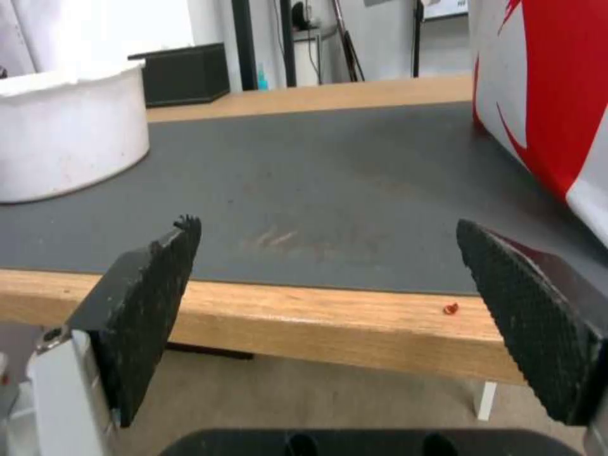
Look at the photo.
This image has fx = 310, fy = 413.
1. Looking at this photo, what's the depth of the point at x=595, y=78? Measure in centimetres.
17.0
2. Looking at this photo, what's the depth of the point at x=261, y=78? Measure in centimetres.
108.9
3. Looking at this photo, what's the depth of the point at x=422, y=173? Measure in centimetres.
30.5
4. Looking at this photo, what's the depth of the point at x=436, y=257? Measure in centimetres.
20.8
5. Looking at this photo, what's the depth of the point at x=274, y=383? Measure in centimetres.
111.7
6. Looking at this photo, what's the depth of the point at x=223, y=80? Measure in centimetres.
79.9
